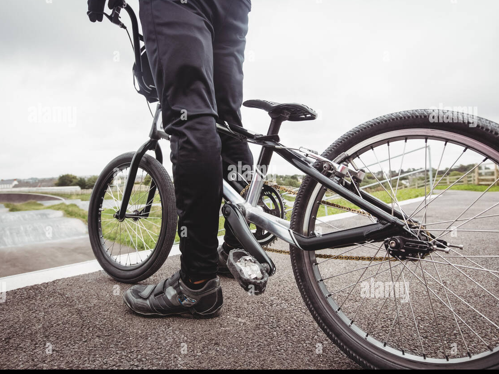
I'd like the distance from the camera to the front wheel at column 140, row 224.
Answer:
127.4 centimeters
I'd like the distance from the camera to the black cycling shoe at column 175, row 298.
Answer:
89.3 centimeters
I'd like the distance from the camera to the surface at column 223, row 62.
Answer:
100.5 centimeters
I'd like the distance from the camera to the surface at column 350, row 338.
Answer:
72.4 centimeters
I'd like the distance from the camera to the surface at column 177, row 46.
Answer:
79.1 centimeters
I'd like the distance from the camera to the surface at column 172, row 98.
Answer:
81.2 centimeters
